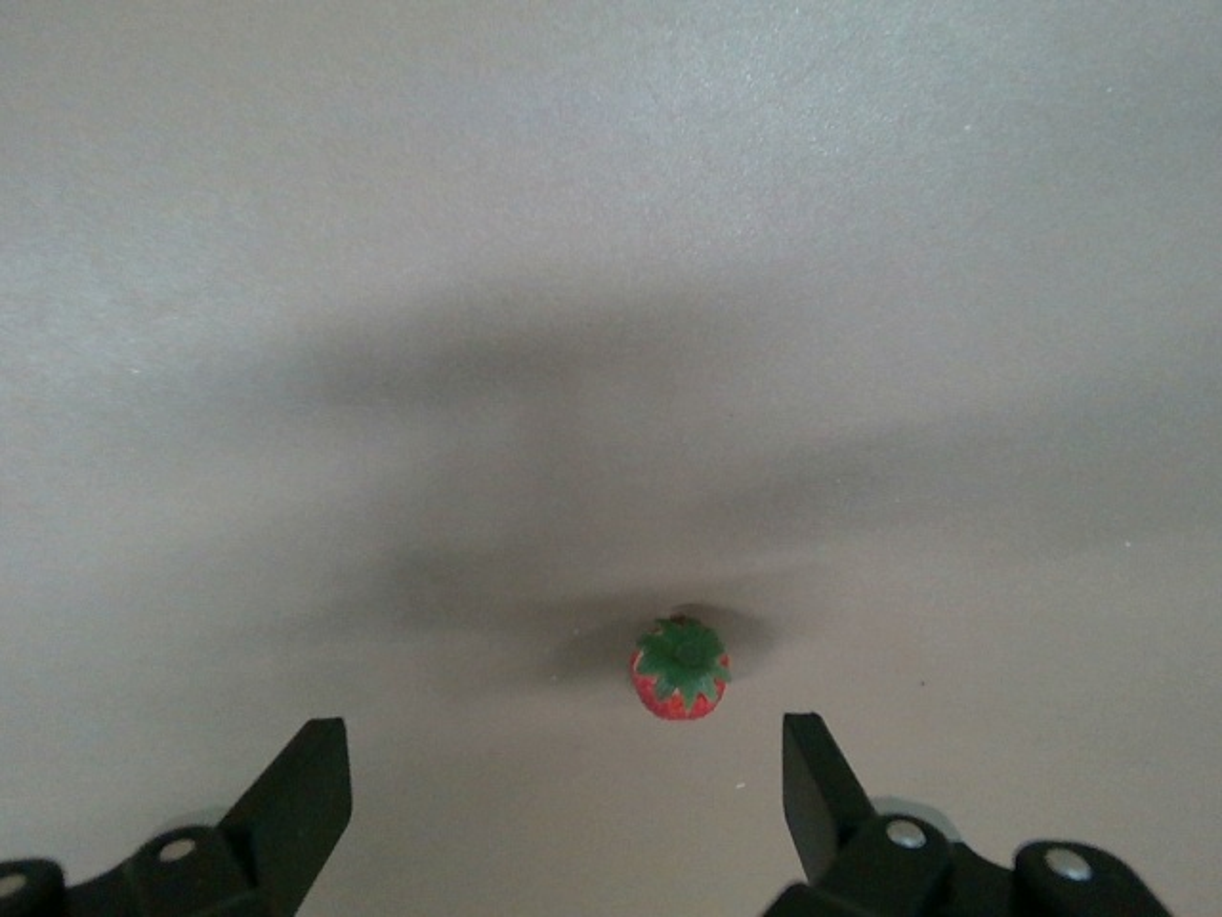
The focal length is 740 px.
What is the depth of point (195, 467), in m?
0.247
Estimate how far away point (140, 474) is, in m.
0.249
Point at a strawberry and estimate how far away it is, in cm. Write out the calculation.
Position in the image: (680, 660)
Edge pixels: (645, 634), (715, 704)
Apparent span = √((715 - 645)² + (704 - 634)²) = 99 px
Actual span ≈ 3.2 cm
Depth = focal length × actual span / apparent span = 740 × 3.2 / 99 = 23.9 cm
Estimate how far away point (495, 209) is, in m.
0.217
